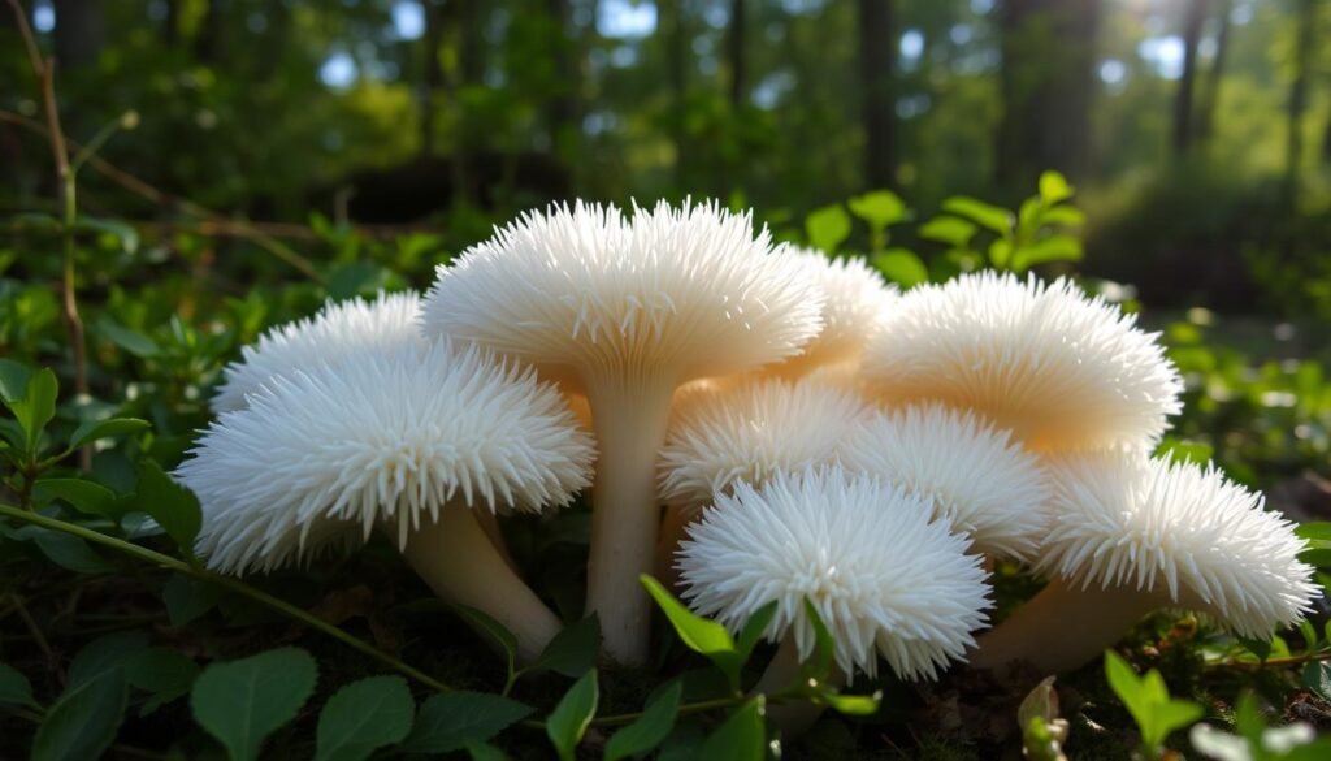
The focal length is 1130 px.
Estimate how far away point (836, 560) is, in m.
0.266
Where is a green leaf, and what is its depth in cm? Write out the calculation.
Pixel: (460, 720)
Edges: (402, 744), (530, 707)
Size in the image = √((530 - 402)² + (744 - 707)²) = 133 px
True size ≈ 3.3 cm
Depth = focal length · true size / size in the image = 1130 · 3.3 / 133 = 28.0 cm
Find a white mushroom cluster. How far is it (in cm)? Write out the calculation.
Pixel: (744, 450)
Edges: (217, 394), (1287, 523)
Size in the image = √((1287 - 217)² + (523 - 394)²) = 1078 px
True size ≈ 29.2 cm
Depth = focal length · true size / size in the image = 1130 · 29.2 / 1078 = 30.6 cm
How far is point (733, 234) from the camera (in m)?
0.299
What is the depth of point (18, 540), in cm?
31.9
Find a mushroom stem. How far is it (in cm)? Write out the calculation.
Pixel: (624, 509)
Edges: (616, 661), (629, 381)
Size in the image = √((629 - 616)² + (661 - 381)²) = 280 px
True size ≈ 8.0 cm
Depth = focal length · true size / size in the image = 1130 · 8.0 / 280 = 32.3 cm
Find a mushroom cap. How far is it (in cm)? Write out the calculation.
Pixel: (380, 453)
Edges: (187, 485), (571, 414)
Size in the image = √((571 - 187)² + (485 - 414)²) = 391 px
True size ≈ 9.6 cm
Depth = focal length · true size / size in the image = 1130 · 9.6 / 391 = 27.7 cm
